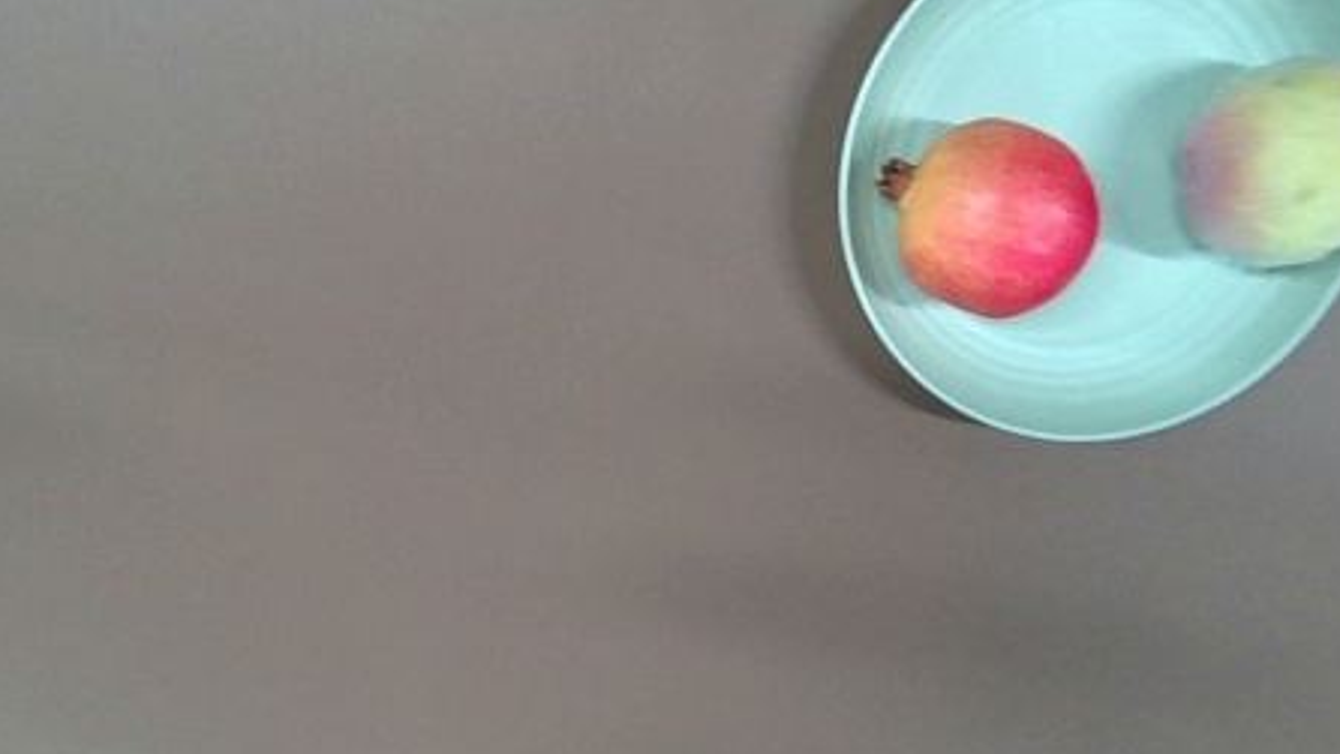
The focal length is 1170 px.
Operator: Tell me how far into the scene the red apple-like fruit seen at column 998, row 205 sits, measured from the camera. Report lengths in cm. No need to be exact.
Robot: Maybe 43 centimetres.
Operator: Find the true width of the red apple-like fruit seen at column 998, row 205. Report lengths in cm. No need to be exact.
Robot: roughly 7 centimetres
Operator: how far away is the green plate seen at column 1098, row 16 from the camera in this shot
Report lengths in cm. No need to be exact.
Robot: The green plate seen at column 1098, row 16 sits about 48 centimetres away.
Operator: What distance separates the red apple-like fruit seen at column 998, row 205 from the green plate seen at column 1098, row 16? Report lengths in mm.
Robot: Just about 118 millimetres.
